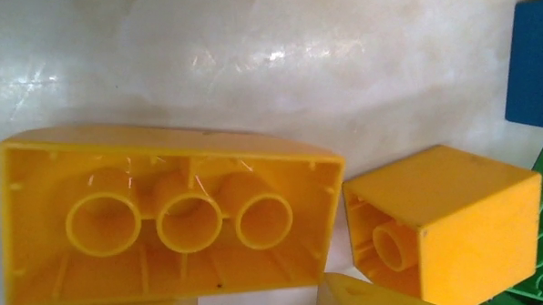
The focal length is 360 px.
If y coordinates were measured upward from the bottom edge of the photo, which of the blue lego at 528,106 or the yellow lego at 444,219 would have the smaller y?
the yellow lego
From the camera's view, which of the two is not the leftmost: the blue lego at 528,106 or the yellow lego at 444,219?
the blue lego
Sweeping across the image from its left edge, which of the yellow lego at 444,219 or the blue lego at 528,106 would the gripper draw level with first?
the yellow lego
